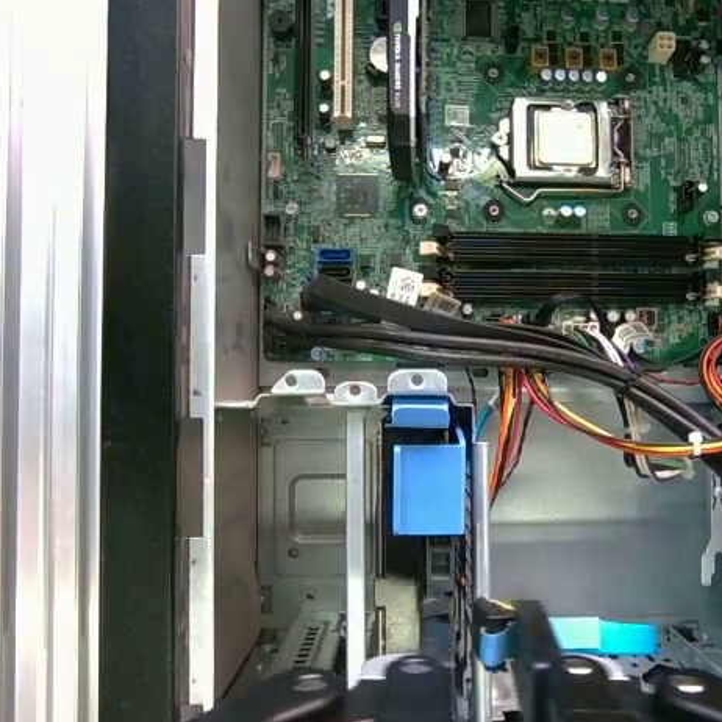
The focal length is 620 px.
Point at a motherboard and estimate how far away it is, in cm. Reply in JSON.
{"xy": [477, 158], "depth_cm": 32.7}
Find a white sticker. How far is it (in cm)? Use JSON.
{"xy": [405, 283], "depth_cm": 25.3}
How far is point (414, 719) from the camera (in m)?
0.092
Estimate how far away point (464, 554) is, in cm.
18.7
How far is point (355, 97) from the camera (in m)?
0.322
